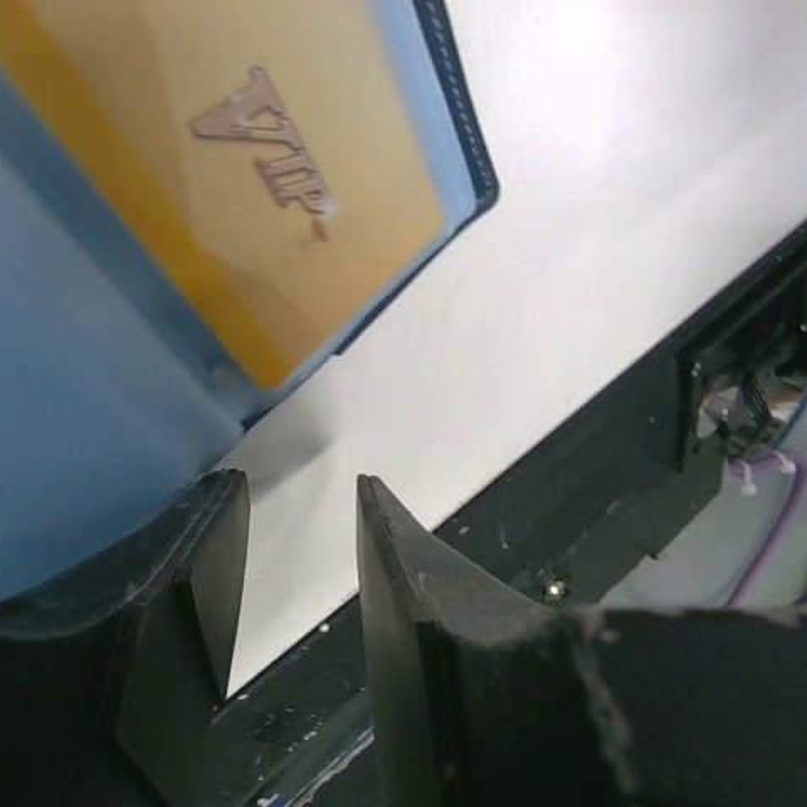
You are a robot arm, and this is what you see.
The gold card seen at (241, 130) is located 3.0 in from the end effector's fingertips.
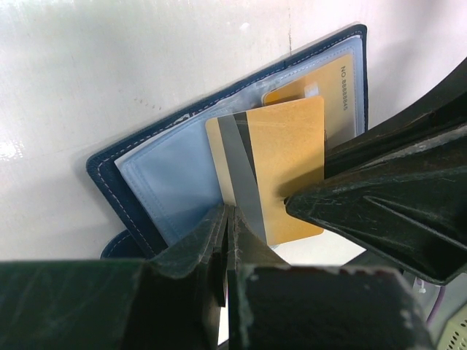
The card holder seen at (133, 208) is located 1.9 in from the end effector's fingertips.
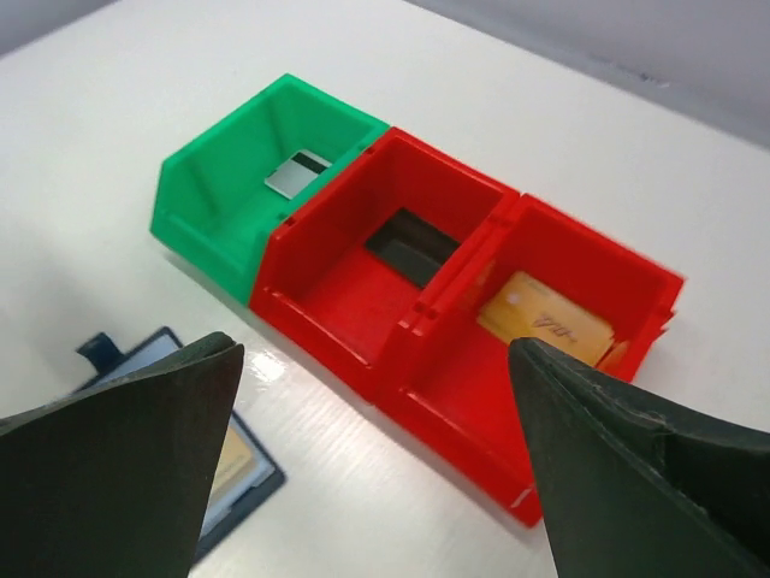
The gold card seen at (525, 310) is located 9.7 in from the end effector's fingertips.
